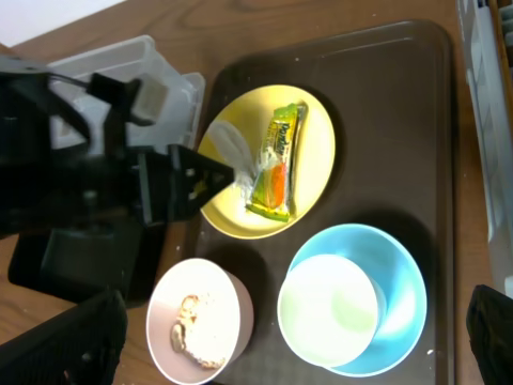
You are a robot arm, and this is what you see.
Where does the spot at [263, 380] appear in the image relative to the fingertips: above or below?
Below
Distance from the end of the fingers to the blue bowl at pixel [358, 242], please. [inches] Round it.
9 inches
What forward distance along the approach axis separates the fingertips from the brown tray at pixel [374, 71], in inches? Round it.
13 inches
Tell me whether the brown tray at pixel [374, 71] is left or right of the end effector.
Right
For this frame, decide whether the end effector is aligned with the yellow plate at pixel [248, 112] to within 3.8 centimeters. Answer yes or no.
No
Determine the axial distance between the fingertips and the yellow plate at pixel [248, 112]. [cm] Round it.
36 centimeters
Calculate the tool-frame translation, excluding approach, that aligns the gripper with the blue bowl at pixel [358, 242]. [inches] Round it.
Right: 2 inches and down: 4 inches
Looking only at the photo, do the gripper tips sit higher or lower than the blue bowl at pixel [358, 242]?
Lower
